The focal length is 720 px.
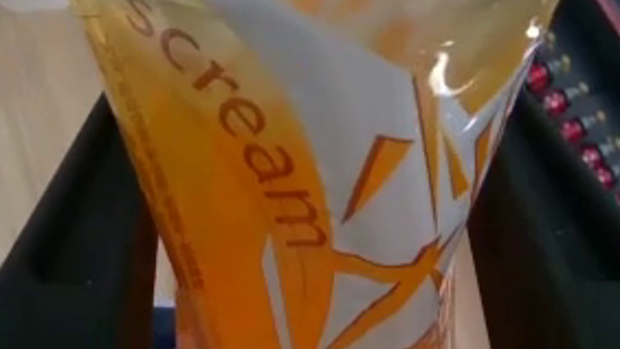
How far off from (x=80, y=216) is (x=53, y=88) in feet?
0.94

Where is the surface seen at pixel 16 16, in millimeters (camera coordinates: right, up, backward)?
(-150, 81, -351)

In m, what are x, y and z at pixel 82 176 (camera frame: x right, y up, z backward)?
(-0.030, 0.000, -0.093)

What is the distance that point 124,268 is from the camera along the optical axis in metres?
0.08

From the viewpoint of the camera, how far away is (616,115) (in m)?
2.02

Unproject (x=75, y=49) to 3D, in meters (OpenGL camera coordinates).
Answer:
(-0.135, 0.072, -0.400)

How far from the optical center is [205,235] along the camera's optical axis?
87mm

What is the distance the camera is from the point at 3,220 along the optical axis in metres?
0.27

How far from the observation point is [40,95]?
0.34 metres

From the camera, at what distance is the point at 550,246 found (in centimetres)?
8.7

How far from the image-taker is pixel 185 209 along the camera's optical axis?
0.280ft

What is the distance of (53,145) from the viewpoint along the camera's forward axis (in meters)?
0.33

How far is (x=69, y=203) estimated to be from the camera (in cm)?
9.0
